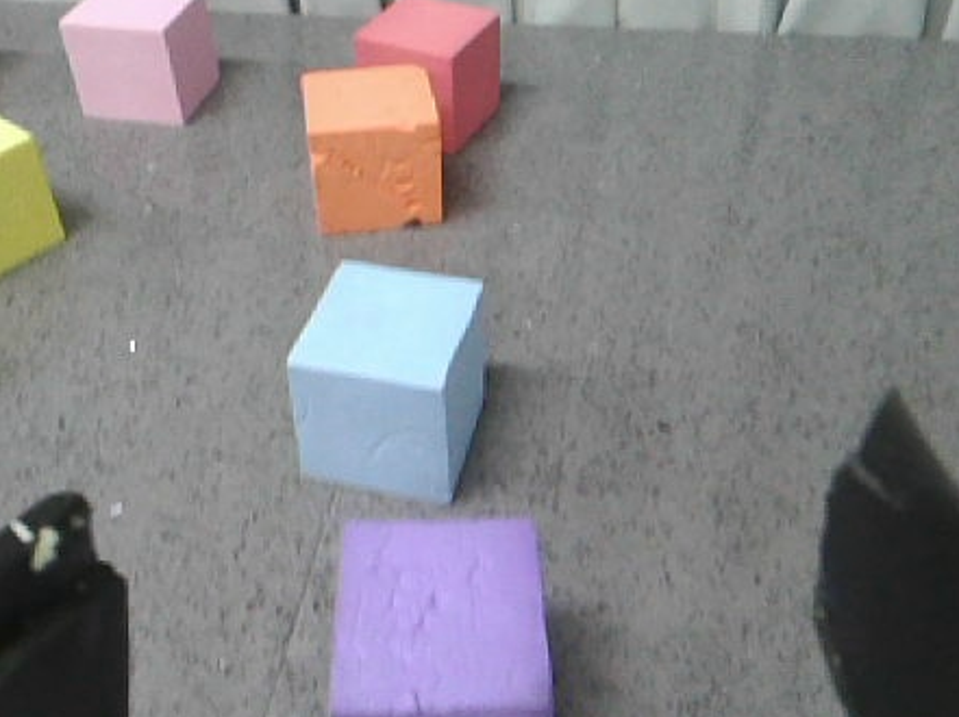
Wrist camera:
<question>Give the distance from the end effector fingertips to the purple cube at pixel (440,661). No need to be exact.</question>
<answer>Roughly 185 mm.</answer>
<question>Give the distance from the end effector fingertips to the smoother block at pixel (388,359). No need to be exact.</question>
<answer>Roughly 263 mm.</answer>
